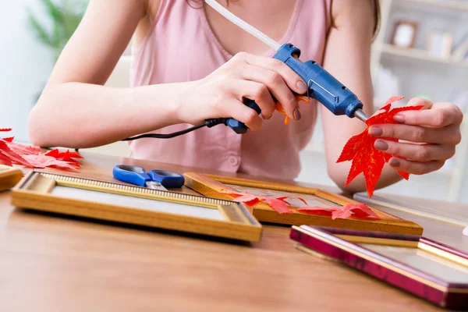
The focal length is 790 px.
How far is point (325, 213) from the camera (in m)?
0.825
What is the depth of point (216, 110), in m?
0.941
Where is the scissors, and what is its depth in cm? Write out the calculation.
Position in the image: (148, 177)
Opposite edges: (112, 171), (183, 182)
Apparent size = √((183 - 112)² + (182 - 171)²) = 72 px
Real size ≈ 8.1 cm
Depth = focal length × real size / apparent size = 790 × 8.1 / 72 = 88.9 cm
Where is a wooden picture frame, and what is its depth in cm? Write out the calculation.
Position in the image: (135, 207)
Opposite edges: (15, 188), (261, 228)
Apparent size = √((261 - 15)² + (228 - 188)²) = 249 px
Real size ≈ 21.8 cm
Depth = focal length × real size / apparent size = 790 × 21.8 / 249 = 69.2 cm
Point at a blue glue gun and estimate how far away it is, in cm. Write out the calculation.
Position in the image: (316, 89)
Opposite edges: (246, 100), (356, 97)
Apparent size = √((356 - 246)² + (100 - 97)²) = 110 px
Real size ≈ 12.2 cm
Depth = focal length × real size / apparent size = 790 × 12.2 / 110 = 87.6 cm
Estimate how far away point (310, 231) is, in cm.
69.6
